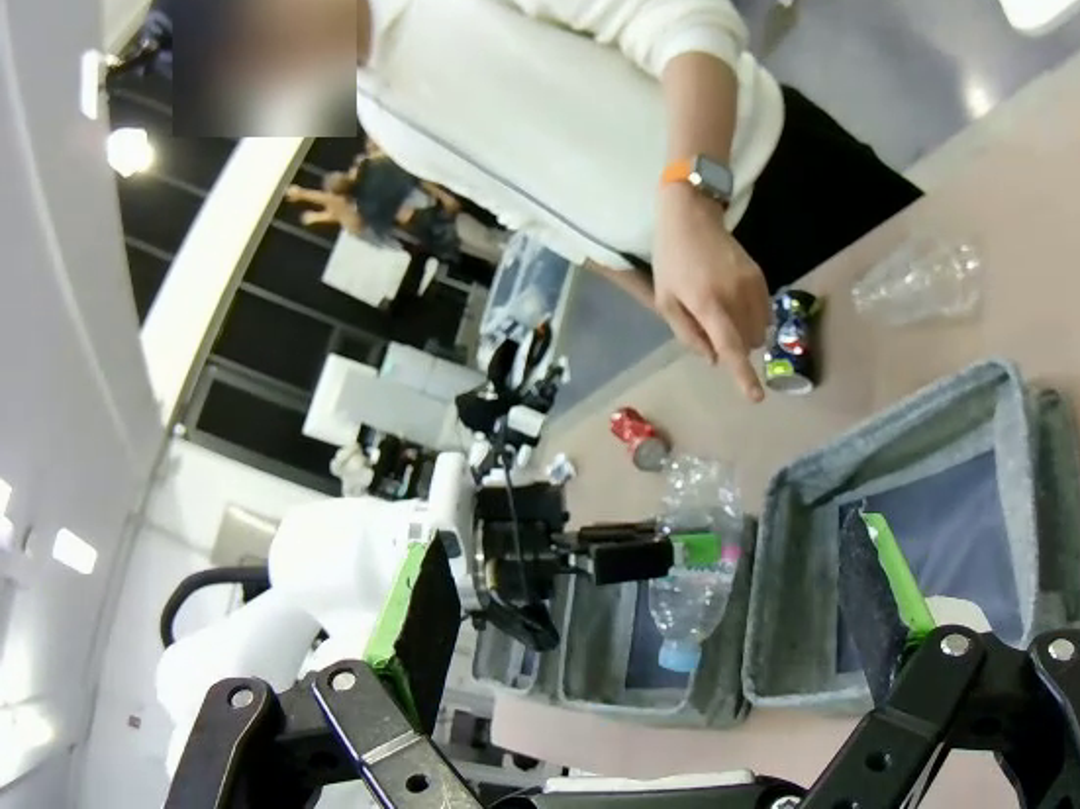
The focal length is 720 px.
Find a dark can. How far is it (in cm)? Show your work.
Pixel: (788, 345)
Edges: (791, 392), (794, 289)
Apparent span = √((794 - 791)² + (392 - 289)²) = 103 px
Actual span ≈ 11.4 cm
Depth = focal length × actual span / apparent span = 720 × 11.4 / 103 = 79.7 cm
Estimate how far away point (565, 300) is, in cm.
218.0
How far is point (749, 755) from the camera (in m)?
0.615
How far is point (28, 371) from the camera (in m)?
2.265
